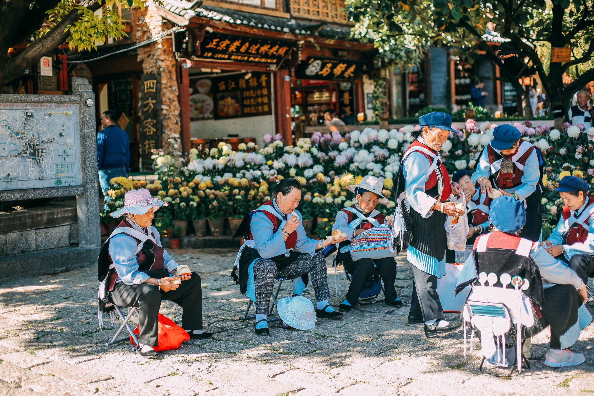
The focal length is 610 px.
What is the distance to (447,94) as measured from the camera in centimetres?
1978

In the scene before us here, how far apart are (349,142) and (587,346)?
535 cm

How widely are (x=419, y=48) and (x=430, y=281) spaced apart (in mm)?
13379

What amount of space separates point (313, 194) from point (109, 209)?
312 centimetres

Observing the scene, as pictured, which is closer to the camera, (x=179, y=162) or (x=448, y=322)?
(x=448, y=322)

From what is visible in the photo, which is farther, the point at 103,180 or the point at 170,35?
the point at 170,35

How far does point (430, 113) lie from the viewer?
479 cm

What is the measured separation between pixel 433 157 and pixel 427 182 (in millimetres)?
206

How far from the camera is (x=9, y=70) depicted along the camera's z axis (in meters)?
7.45

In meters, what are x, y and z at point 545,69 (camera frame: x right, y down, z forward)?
(6.27, -3.25, 15.32)

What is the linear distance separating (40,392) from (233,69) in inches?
424

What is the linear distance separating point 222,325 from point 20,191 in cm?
342

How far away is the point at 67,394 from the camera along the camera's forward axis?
156 inches

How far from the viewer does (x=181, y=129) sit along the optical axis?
42.3ft

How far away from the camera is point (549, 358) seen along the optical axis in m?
4.15

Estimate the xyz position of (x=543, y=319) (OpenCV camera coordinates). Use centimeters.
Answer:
(165, 81, 407)

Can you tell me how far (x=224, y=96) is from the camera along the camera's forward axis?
16.0 meters

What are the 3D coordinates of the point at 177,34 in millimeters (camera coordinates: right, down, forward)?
(-2397, -3300, 12234)

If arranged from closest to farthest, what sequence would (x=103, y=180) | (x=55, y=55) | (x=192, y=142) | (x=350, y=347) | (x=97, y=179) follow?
1. (x=350, y=347)
2. (x=97, y=179)
3. (x=103, y=180)
4. (x=55, y=55)
5. (x=192, y=142)

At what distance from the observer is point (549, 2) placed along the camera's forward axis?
44.0 feet

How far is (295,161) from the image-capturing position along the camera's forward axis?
30.0 ft

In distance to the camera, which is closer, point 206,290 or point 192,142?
point 206,290

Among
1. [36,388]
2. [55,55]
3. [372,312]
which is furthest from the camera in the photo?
[55,55]
